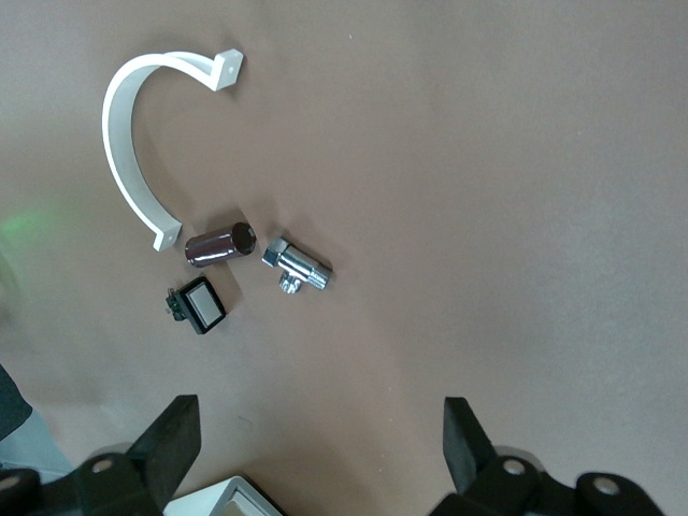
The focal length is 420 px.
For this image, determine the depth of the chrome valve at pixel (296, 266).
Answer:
Approx. 0.349 m
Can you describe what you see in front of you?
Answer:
Several small parts lie on a plain, smooth beige-grey surface: a white curved piece, a dark brown cylinder, a shiny metal fitting and a small black part with a grey face. My two black gripper fingers show at the bottom, with part of a white and grey object between them at the edge of the view.
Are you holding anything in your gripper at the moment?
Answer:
No, nothing appears to be held.
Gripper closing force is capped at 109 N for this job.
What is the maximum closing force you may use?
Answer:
109 N
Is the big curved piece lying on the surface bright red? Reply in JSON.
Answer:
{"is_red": false, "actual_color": "white"}
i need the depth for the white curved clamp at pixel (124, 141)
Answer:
Approx. 0.368 m
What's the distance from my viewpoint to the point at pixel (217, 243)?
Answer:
Approx. 0.359 m
